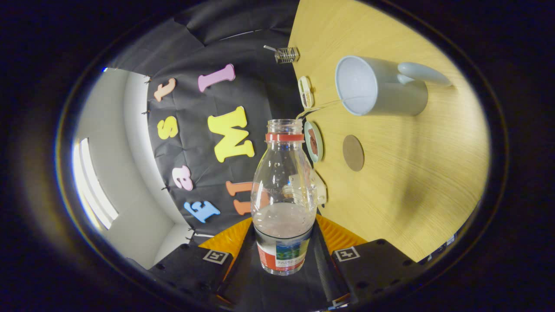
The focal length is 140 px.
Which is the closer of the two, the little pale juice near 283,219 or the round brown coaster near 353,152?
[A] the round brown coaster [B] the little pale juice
B
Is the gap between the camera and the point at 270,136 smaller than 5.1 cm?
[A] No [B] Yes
A
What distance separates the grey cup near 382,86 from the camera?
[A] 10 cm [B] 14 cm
A
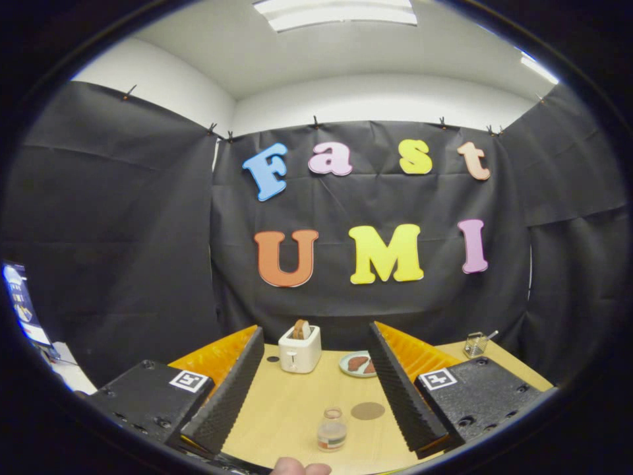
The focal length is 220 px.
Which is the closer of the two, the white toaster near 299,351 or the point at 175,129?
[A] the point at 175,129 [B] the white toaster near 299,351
B
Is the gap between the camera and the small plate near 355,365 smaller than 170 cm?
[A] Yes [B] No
A
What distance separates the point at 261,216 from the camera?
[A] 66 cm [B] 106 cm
B
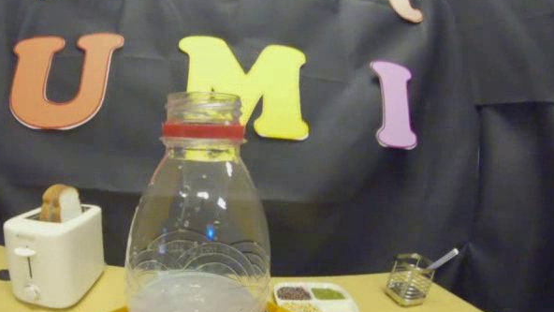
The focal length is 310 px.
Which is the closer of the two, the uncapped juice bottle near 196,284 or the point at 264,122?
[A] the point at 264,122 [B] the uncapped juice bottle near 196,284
B
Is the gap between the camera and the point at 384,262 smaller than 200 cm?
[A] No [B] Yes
B
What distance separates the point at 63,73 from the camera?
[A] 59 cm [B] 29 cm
A
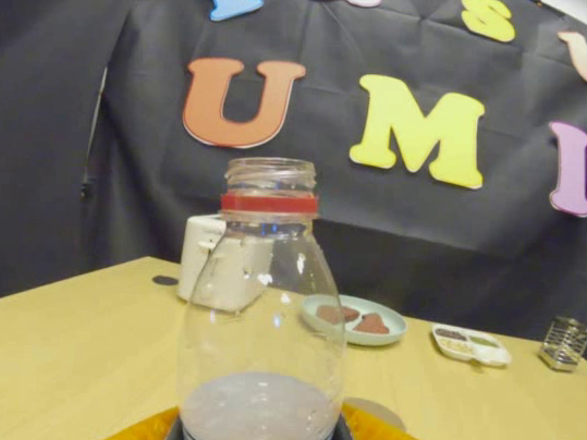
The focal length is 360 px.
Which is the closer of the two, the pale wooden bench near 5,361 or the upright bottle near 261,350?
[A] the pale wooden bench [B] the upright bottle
B
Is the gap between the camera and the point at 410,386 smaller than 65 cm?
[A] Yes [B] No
A
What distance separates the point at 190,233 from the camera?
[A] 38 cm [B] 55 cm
B
